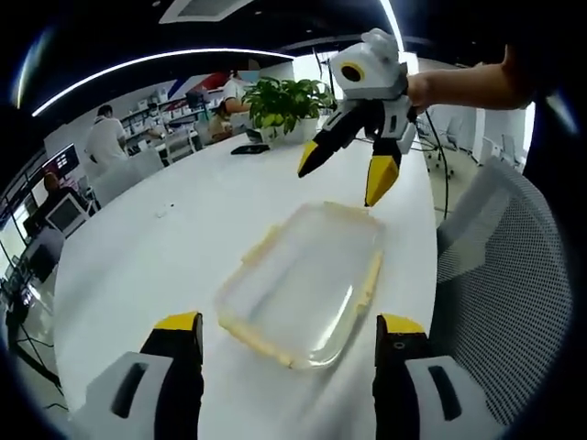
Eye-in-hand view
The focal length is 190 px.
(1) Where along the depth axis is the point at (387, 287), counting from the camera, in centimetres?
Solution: 20.8 cm.
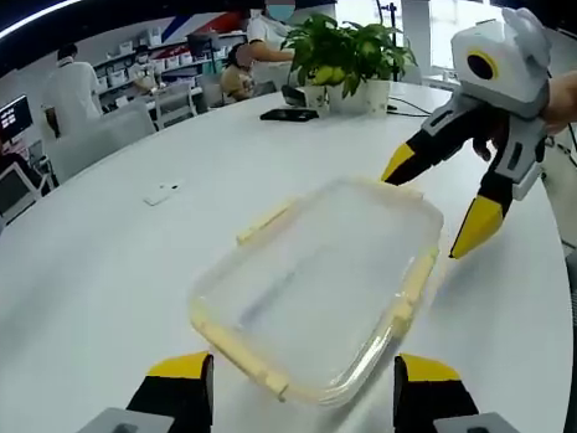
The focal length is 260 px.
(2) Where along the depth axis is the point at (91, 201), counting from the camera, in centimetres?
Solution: 45.5 cm.
